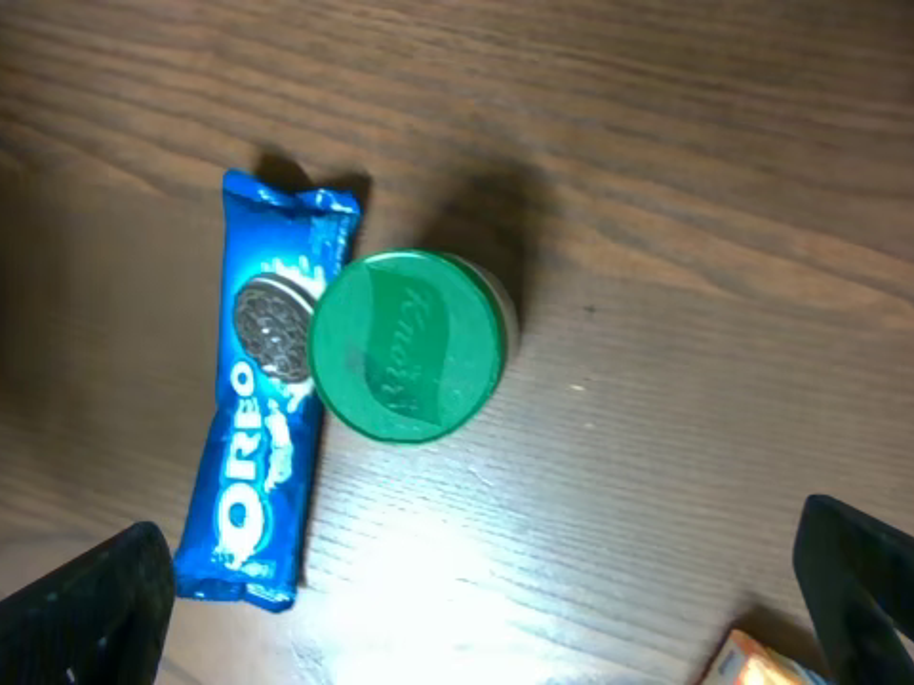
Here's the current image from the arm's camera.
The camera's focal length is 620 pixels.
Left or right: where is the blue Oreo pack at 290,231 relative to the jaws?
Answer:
I'd say left.
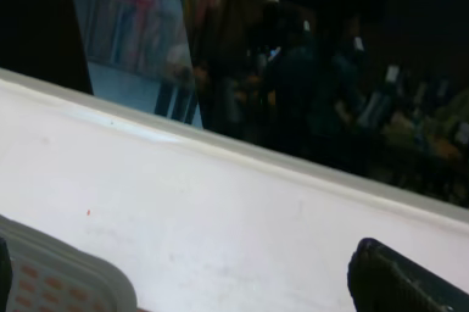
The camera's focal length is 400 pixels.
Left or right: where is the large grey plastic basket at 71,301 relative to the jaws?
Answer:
I'd say left.
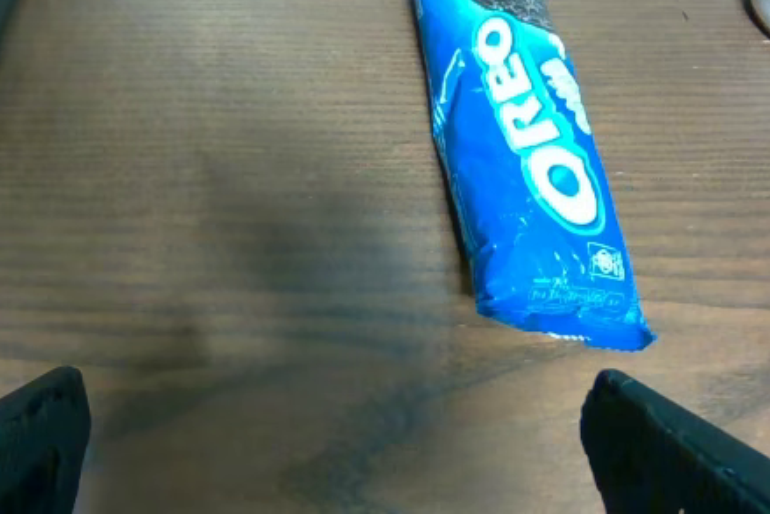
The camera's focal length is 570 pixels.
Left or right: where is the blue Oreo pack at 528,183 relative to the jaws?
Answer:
I'd say right.
